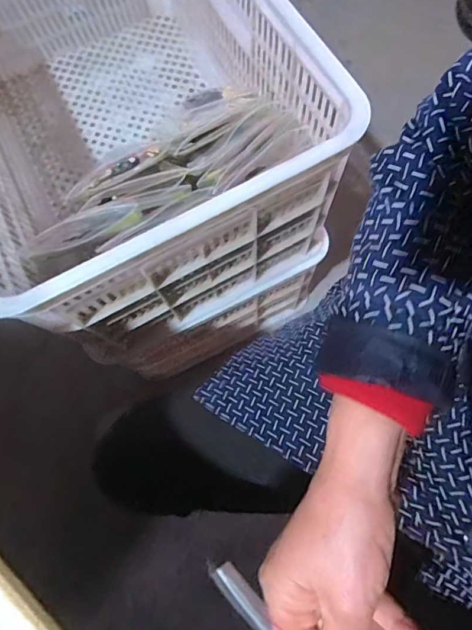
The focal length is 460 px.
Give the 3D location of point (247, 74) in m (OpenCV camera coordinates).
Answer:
(0.017, -0.348, 0.625)

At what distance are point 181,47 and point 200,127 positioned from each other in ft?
1.020

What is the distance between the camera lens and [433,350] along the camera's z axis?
0.266 m

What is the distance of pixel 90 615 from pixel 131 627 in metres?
0.080

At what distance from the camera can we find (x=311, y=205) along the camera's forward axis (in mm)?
533

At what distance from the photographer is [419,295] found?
0.267 meters

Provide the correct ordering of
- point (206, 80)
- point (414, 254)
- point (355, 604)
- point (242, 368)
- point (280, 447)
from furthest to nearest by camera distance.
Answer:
point (206, 80) > point (242, 368) > point (280, 447) > point (414, 254) > point (355, 604)

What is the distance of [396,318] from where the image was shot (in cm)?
26.7

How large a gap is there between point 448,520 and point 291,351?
0.188 metres

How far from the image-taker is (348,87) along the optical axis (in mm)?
432

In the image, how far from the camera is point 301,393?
0.439 metres

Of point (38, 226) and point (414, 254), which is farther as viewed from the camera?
point (38, 226)

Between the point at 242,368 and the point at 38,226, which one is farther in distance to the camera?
the point at 38,226

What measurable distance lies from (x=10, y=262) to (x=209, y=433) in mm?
290

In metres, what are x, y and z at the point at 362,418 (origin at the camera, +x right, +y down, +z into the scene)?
(0.072, 0.056, 0.270)

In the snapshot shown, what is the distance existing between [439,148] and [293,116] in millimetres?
322

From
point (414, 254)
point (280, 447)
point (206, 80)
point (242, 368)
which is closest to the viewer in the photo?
point (414, 254)

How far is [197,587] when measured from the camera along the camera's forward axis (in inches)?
38.18

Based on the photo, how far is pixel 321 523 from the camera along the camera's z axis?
25.6 cm

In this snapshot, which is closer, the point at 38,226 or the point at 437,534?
the point at 437,534

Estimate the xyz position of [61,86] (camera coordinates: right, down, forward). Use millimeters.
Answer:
(-320, -423, 803)

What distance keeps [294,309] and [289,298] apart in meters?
0.104

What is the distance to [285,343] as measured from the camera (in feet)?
1.588
